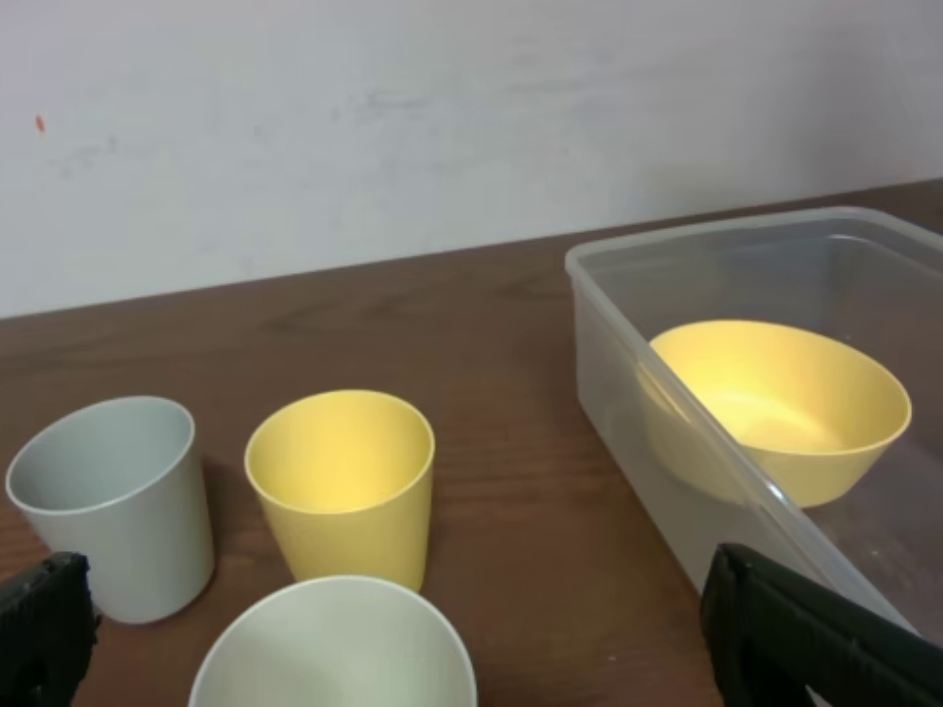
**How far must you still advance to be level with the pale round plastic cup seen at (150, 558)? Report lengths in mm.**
About 131 mm, forward only.

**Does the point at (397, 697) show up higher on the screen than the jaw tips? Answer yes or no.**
No.

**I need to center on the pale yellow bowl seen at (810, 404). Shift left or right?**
For the pale yellow bowl seen at (810, 404), it's right.

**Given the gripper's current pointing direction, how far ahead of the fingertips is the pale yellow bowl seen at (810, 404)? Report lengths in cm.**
22.6 cm from the fingertips.

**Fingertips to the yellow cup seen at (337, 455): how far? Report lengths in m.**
About 0.206 m.

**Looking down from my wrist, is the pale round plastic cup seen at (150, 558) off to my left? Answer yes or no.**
yes

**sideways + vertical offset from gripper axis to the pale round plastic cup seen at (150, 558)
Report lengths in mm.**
The in-plane displacement from the gripper axis to the pale round plastic cup seen at (150, 558) amounts to 97 mm to the left and 121 mm down.

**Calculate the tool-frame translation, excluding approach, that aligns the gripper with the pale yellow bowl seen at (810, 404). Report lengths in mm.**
The sideways and vertical offset from the gripper's axis to the pale yellow bowl seen at (810, 404) is 230 mm to the right and 102 mm down.

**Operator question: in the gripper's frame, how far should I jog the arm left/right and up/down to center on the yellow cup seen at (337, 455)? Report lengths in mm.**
Aligning the claw with the yellow cup seen at (337, 455) in the gripper's frame takes 22 mm to the left and 102 mm down.

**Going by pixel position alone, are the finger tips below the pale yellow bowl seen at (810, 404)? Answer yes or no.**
Yes.

